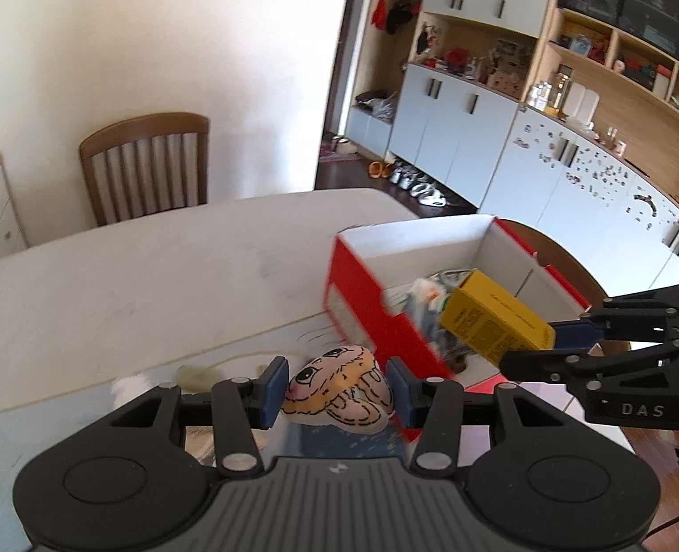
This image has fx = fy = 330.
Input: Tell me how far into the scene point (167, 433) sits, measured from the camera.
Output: approx. 2.6 inches
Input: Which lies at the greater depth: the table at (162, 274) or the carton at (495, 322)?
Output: the table
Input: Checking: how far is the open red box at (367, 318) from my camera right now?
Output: approx. 12.9 inches
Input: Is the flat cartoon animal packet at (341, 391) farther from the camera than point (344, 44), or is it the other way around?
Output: point (344, 44)
